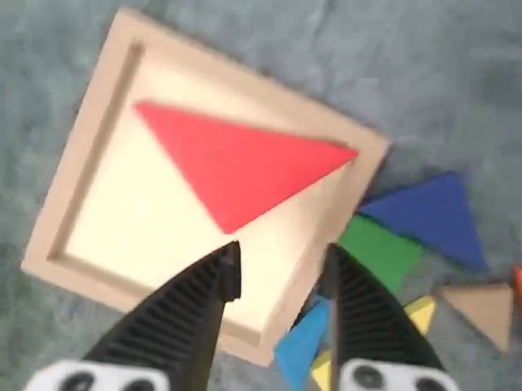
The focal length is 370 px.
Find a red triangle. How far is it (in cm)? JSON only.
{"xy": [236, 168], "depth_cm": 15.8}
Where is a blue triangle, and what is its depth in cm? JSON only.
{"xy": [425, 219], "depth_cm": 16.4}
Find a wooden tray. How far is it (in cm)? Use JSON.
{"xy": [244, 83], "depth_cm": 15.2}
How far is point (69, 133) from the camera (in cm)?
16.4
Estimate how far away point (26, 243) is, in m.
0.17
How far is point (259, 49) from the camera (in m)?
0.16
